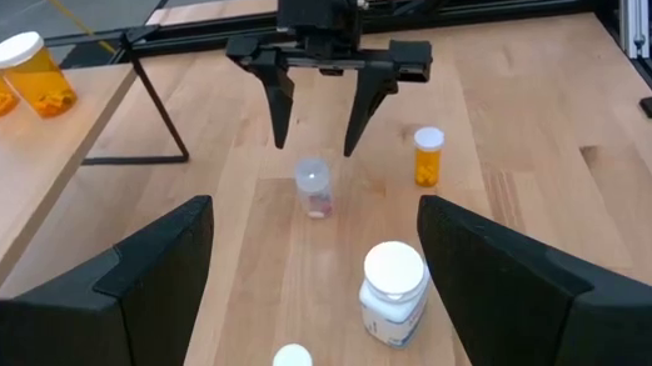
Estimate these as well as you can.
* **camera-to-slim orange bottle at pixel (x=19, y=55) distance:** 33 cm
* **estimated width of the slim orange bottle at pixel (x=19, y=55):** 4 cm
